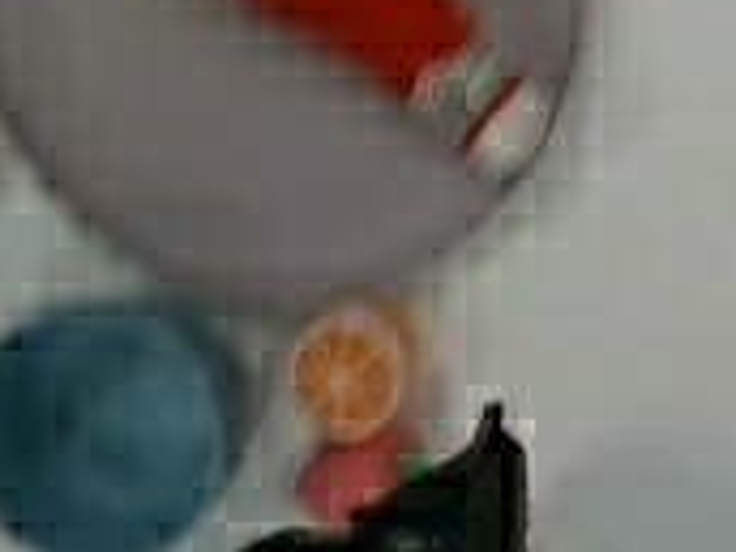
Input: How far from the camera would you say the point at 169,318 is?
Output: Around 20.6in.
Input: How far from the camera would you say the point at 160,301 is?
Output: Around 20.7in.
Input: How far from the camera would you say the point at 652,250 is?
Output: Around 20.2in.
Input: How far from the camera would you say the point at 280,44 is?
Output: Around 20.3in.
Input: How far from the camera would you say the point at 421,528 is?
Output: Around 5.0in.
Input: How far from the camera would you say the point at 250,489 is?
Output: Around 20.6in.
